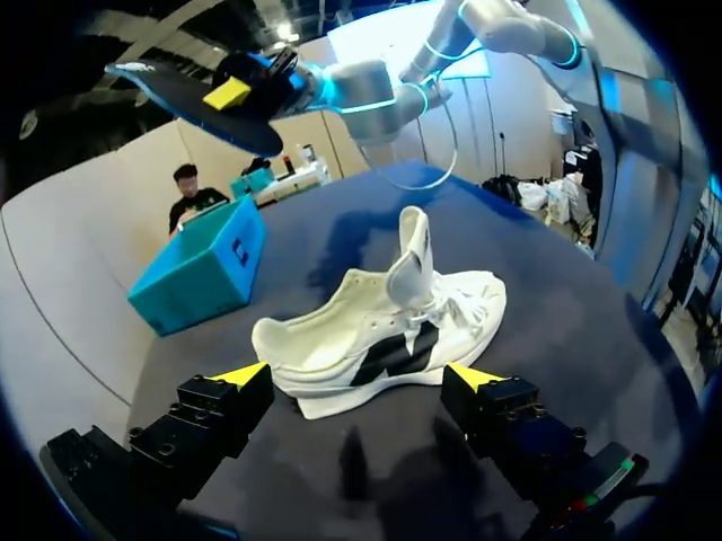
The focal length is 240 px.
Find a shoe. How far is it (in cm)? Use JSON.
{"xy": [389, 329], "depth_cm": 19.5}
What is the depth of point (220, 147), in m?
1.92
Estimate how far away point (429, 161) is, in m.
2.01
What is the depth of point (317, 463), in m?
0.19
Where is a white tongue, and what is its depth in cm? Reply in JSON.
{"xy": [410, 275], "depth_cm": 16.6}
